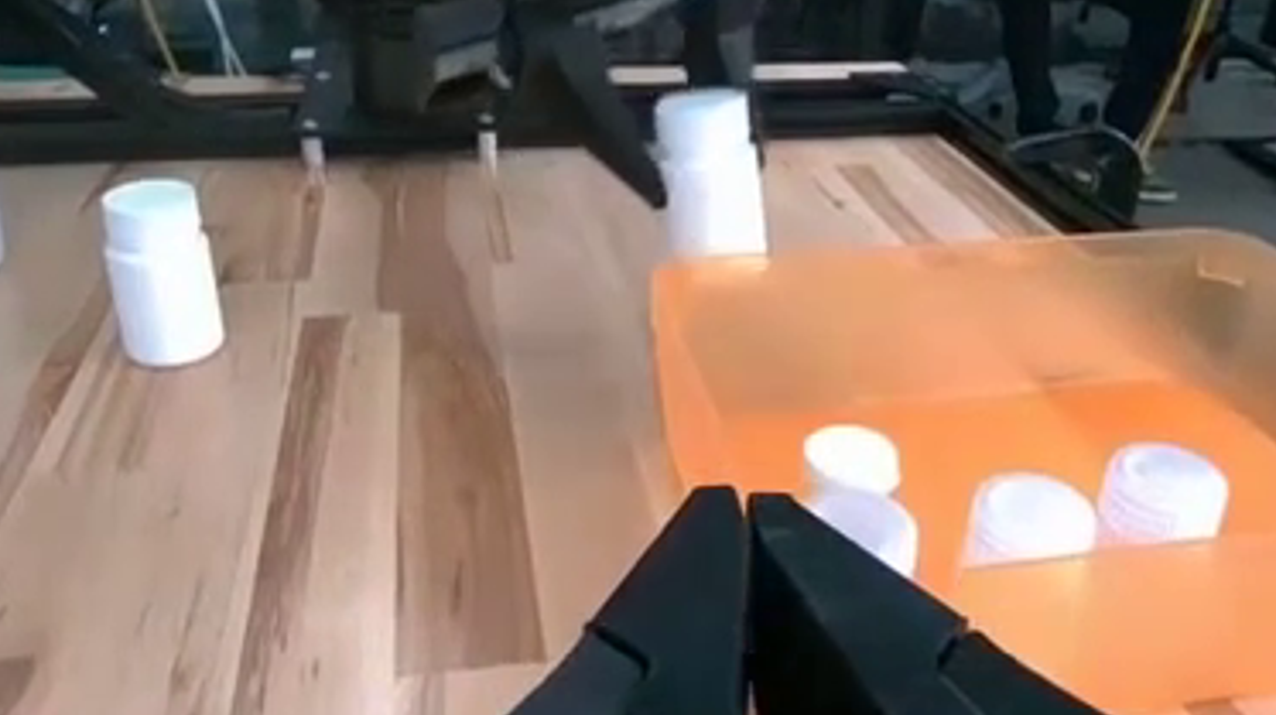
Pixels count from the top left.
Which sits closer to the camera, the cap seen at [850, 456] or the translucent orange rectangular plastic bin, in this frame? Use a full sentence. -> Of the translucent orange rectangular plastic bin and the cap seen at [850, 456], the one nearer the lens is the cap.
Please tell me the depth of the white bottle seen at [159, 254] as seen from the camera. No need to be exact. Use a full sentence. -> The camera is separated from the white bottle seen at [159, 254] by 45 centimetres.
what length is the white bottle seen at [159, 254]
No need to be exact. Use a full sentence. -> The length of the white bottle seen at [159, 254] is about 7 centimetres.
